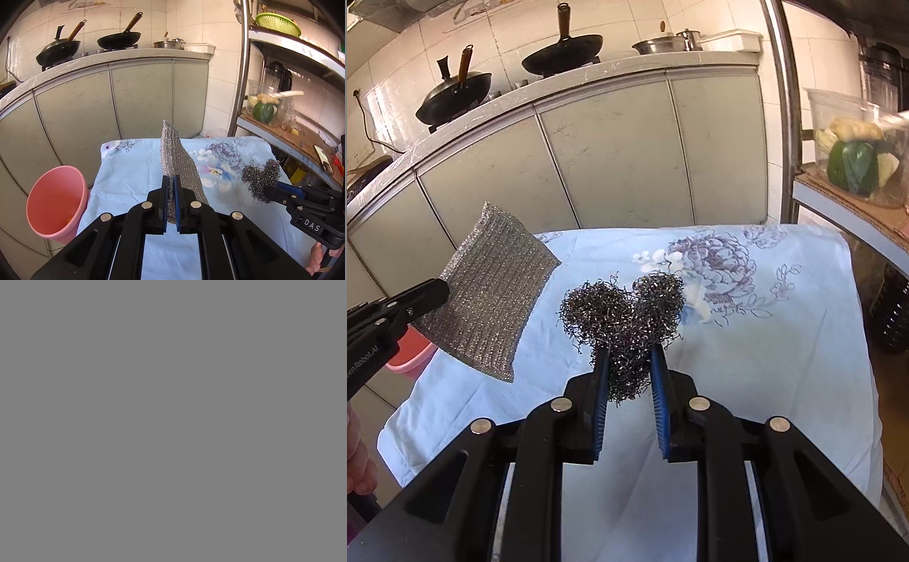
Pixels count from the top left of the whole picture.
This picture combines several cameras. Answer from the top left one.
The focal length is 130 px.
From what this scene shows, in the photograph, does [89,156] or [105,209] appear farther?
[89,156]

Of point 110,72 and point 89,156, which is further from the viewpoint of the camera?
point 89,156

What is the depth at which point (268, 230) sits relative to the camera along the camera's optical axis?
172 millimetres

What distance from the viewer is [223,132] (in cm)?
103.9

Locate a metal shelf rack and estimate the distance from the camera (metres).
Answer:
(243,71), 0.412 metres

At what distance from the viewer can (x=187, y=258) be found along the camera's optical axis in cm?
15.6

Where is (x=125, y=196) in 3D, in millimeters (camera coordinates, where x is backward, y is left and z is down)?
(-253, 96, 105)

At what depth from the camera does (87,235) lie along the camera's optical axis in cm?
4.5

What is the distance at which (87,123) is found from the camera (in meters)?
0.568

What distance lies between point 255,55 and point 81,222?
1107 millimetres

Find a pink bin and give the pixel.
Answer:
(57, 199)

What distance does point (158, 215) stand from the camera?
0.071 m

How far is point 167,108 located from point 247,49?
2.049 ft

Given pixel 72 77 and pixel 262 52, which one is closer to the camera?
pixel 72 77

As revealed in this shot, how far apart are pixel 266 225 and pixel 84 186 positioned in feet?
1.333

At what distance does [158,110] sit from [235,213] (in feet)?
2.682

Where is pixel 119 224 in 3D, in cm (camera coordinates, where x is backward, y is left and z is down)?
(-6.4, 3.1, 4.6)

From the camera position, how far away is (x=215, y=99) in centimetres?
102.5

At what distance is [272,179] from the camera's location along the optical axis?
0.138m

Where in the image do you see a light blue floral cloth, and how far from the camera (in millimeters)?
[133,170], 312 millimeters
